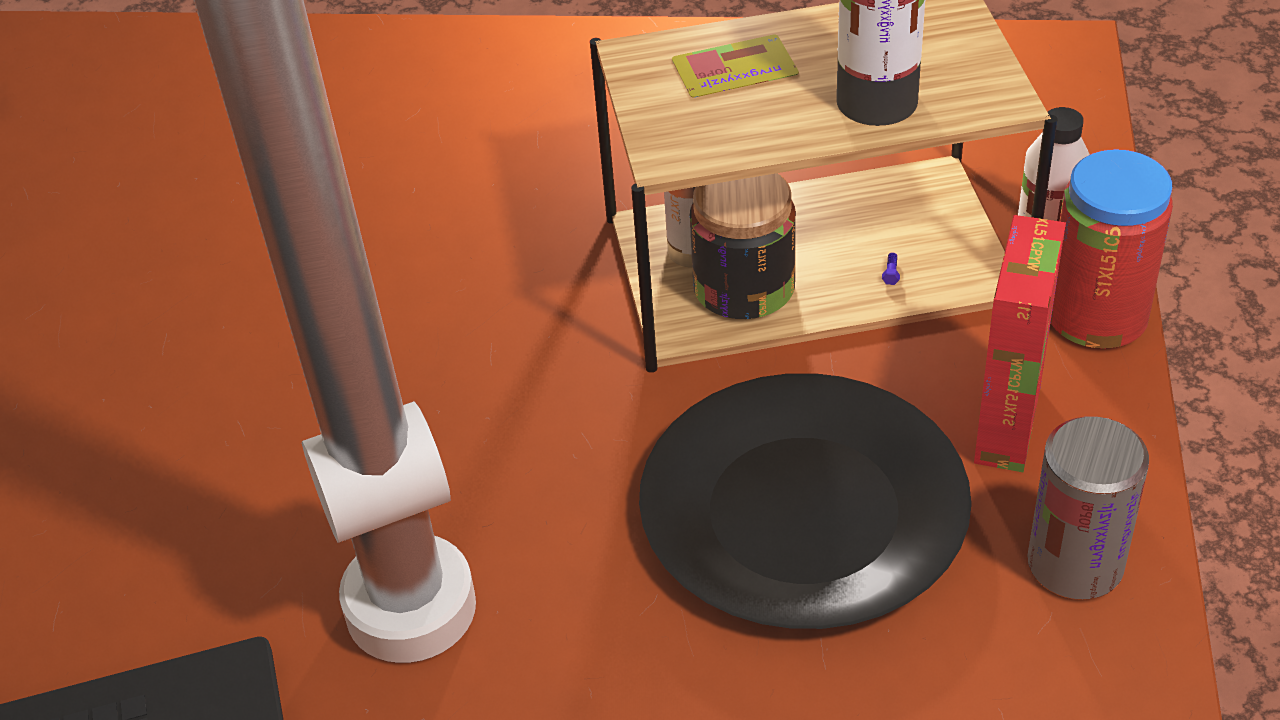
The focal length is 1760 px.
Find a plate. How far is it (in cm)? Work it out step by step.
Location: (805, 501)
Opposite edges: (639, 501), (970, 501)
Apparent size = 970 − 639 = 331 px
Actual size ≈ 23.5 cm
Distance = focal length × actual size ÷ apparent size = 1760 × 23.5 ÷ 331 = 125.0 cm
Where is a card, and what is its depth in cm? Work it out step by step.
Location: (734, 65)
Opposite edges: (681, 77), (788, 54)
Apparent size = √((788 − 681)² + (77 − 54)²) = 109 px
Actual size ≈ 8.6 cm
Distance = focal length × actual size ÷ apparent size = 1760 × 8.6 ÷ 109 = 138.9 cm
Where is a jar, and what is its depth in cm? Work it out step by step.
Location: (1111, 247)
Opposite edges: (1088, 346), (1127, 151)
Apparent size = √((1127 − 1088)² + (346 − 151)²) = 199 px
Actual size ≈ 15.4 cm
Distance = focal length × actual size ÷ apparent size = 1760 × 15.4 ÷ 199 = 136.2 cm
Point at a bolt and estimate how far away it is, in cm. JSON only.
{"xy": [891, 270], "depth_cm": 141.2}
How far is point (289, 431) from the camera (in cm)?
135.6
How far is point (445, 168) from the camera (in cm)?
156.7
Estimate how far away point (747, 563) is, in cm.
123.7
